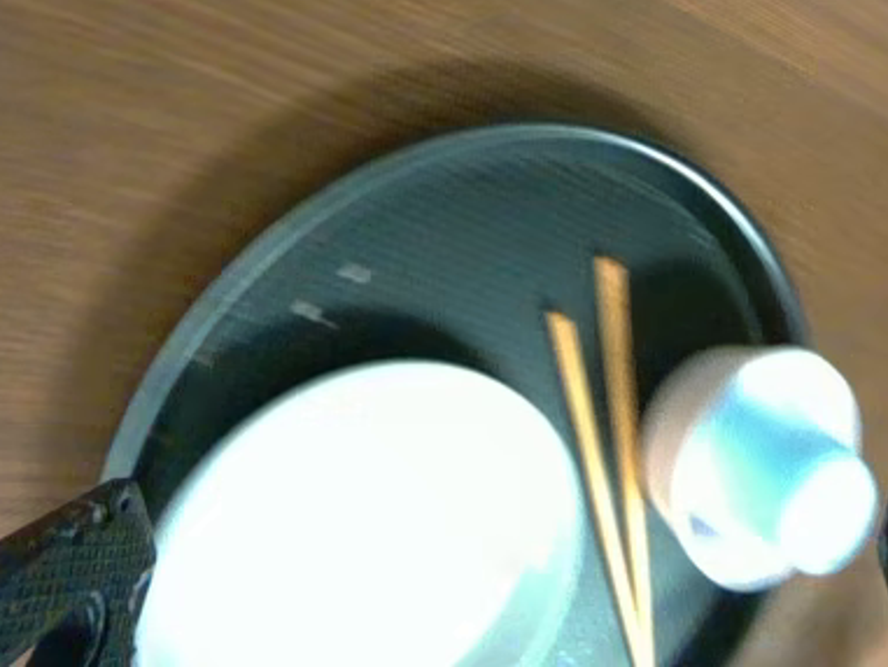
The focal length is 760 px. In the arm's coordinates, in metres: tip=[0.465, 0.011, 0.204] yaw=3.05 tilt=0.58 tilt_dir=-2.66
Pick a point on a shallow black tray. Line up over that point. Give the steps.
Shallow black tray: at (418, 262)
Spot straight below the gripper: (247, 266)
Gap right in the image ~ 0.070 m
Gap up in the image ~ -0.006 m
Image right, in the arm's axes = (cos(yaw), sin(yaw)) = (cos(3.05), sin(3.05)) = (-0.996, 0.091)
Image up, in the arm's axes = (-sin(yaw), cos(yaw)) = (-0.091, -0.996)
Move = gap right * image right + gap up * image up = 0.070 * (-0.996, 0.091) + (-0.006) * (-0.091, -0.996) = (-0.069, 0.012) m
Target = tip + move = (0.465, 0.011) + (-0.069, 0.012) = (0.396, 0.023) m
Distance to move = sqrt((-0.069)**2 + 0.012**2) = 0.070 m
Lined up before the move (within 0.02 m)? 0.070 >= 0.02, so no
